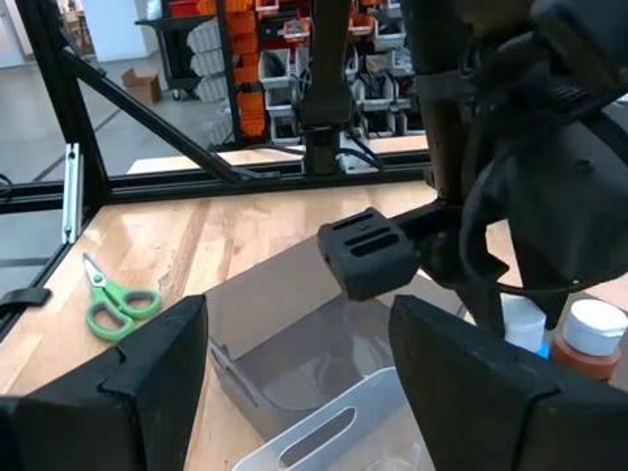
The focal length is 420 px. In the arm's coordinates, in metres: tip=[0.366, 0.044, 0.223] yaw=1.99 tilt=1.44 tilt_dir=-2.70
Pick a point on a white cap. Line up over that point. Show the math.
White cap: pixel (595, 327)
Going straight down, the gripper lands: below the picture
Gap right in the picture ≈ 0.165 m
Gap up in the picture ≈ 0.093 m
Picture right, in the arm's axes = (cos(yaw), sin(yaw)) = (cos(1.99), sin(1.99)) = (-0.407, 0.913)
Picture up, in the arm's axes = (-sin(yaw), cos(yaw)) = (-0.913, -0.407)
Move = gap right * picture right + gap up * picture up = 0.165 * (-0.407, 0.913) + 0.093 * (-0.913, -0.407) = (-0.152, 0.113) m
New position = tip + move = (0.366, 0.044) + (-0.152, 0.113) = (0.214, 0.157) m
Length of the move = sqrt((-0.152)^2 + 0.113^2) = 0.189 m
Lined up already (within 0.02 m)? 0.189 >= 0.02, so no
